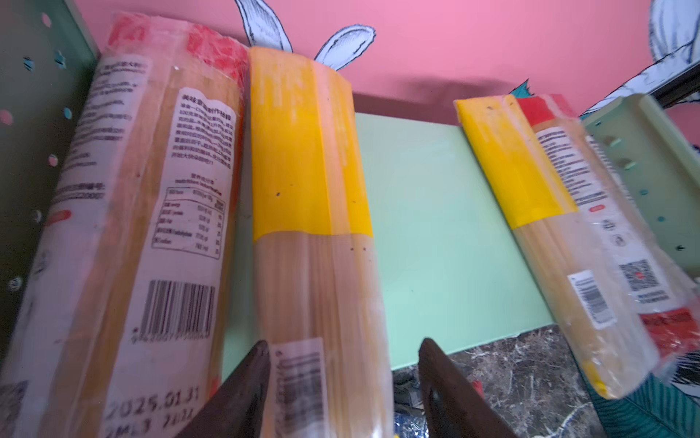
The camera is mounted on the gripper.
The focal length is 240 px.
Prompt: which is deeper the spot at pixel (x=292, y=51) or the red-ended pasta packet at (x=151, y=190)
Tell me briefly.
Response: The spot at pixel (x=292, y=51), by depth.

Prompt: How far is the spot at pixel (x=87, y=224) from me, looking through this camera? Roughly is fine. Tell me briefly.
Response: 10 cm from the camera.

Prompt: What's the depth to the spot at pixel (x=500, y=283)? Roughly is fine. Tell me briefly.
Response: Around 21 cm.

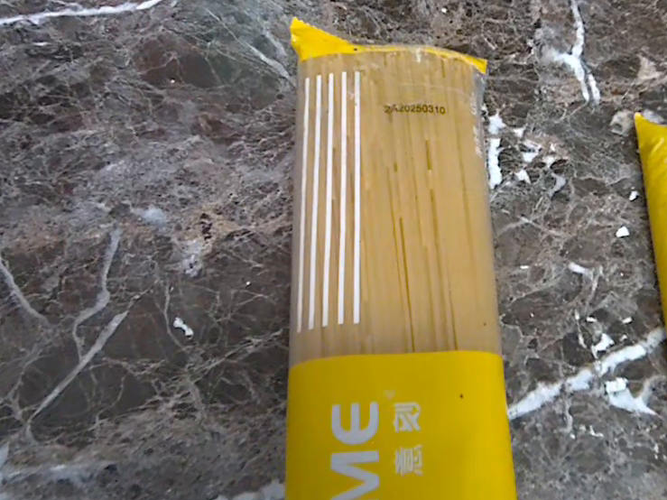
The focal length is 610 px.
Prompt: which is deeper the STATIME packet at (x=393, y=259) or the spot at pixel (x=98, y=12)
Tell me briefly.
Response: The spot at pixel (x=98, y=12), by depth.

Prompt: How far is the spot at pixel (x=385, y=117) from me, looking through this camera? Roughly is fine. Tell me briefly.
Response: 26 cm from the camera.

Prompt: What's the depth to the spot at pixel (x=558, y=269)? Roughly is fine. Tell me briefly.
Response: Around 26 cm.

